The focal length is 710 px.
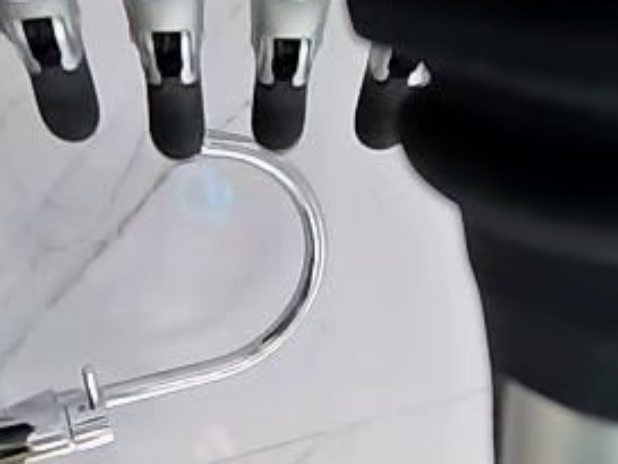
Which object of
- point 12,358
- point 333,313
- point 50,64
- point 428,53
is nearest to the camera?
point 428,53

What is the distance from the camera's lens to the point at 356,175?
754mm

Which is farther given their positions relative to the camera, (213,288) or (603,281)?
(213,288)

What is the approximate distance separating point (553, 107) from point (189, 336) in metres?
0.683

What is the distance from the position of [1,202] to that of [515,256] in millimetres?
646

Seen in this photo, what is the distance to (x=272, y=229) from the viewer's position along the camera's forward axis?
0.732 metres

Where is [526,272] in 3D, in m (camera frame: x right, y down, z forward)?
(0.021, 0.004, 0.069)

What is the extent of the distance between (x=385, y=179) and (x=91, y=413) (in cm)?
38.7

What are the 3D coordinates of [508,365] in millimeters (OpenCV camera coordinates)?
(21, 14, 77)

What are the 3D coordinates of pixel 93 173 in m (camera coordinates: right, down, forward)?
(-0.204, -0.055, 0.664)

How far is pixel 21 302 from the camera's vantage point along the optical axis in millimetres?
657

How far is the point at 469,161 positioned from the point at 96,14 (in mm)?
645

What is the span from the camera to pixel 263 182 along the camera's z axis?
0.720 metres

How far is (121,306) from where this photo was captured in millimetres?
690

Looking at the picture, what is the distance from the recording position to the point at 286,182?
617mm

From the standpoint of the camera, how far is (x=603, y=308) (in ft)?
0.217

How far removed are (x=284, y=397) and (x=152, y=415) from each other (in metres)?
0.143

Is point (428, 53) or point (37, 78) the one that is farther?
point (37, 78)

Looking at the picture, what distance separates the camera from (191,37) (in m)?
0.154

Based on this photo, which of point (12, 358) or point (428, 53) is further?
point (12, 358)

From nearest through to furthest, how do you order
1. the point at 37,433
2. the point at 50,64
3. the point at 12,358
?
the point at 50,64 → the point at 37,433 → the point at 12,358

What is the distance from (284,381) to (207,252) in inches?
6.64

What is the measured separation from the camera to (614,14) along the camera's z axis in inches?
2.02
